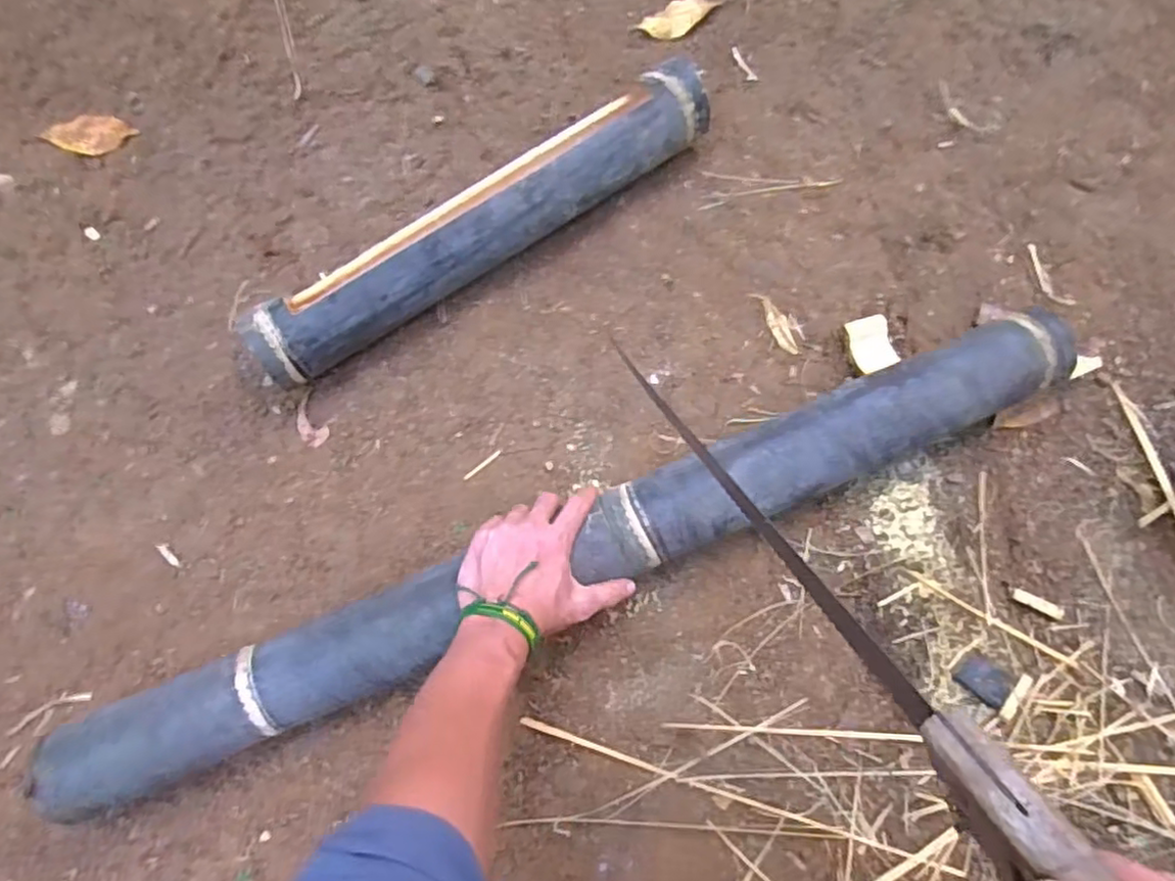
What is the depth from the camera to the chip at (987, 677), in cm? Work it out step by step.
Opposite edges: (958, 661), (1007, 699)
True size across the line of sight: about 5.5 cm
Size in pixels = sqrt((1007 - 958)^2 + (699 - 661)^2) = 62 px
Focal length: about 670 px
Distance from the camera = focal length * true size / size in pixels = 670 * 5.5 / 62 = 59.4 cm
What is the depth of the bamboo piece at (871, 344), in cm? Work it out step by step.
Opposite edges: (860, 318), (878, 371)
True size across the line of sight: about 5.6 cm
Size in pixels = sqrt((878 - 860)^2 + (371 - 318)^2) = 56 px
Distance from the camera = focal length * true size / size in pixels = 670 * 5.6 / 56 = 67.0 cm
